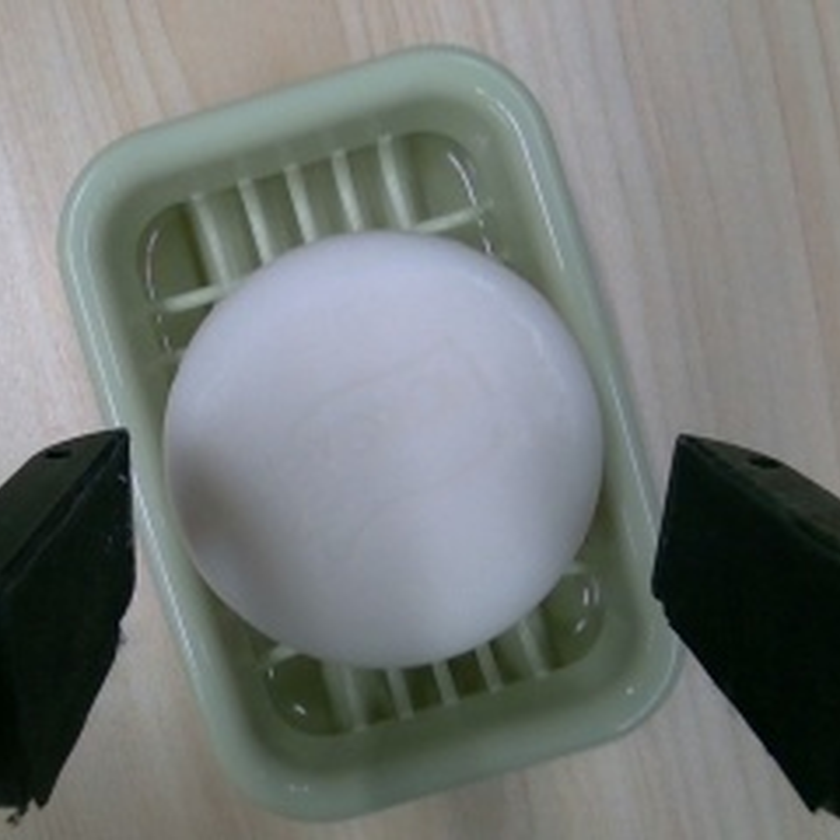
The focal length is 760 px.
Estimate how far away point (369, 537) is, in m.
0.105
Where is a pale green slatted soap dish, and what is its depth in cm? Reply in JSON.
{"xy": [330, 159], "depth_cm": 14.2}
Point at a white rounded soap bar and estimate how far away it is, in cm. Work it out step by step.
Location: (379, 435)
Opposite edges: (166, 451), (600, 451)
Size in the image = 600 - 166 = 434 px
Actual size ≈ 6.1 cm
Distance = focal length · actual size / size in the image = 760 · 6.1 / 434 = 10.7 cm
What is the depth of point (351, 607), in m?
0.106
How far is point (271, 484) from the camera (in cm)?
10.5
